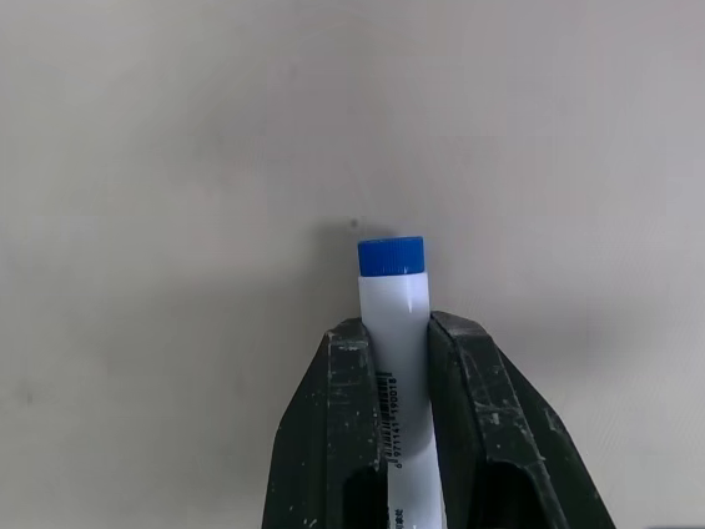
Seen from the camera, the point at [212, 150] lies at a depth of 0.108 m.
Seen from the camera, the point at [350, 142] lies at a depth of 0.107 m.
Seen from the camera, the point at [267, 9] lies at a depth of 0.106 m.
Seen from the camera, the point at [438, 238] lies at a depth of 0.109 m.
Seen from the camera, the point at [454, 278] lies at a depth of 0.110 m.
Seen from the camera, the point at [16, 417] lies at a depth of 0.116 m.
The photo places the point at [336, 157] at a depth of 0.108 m.
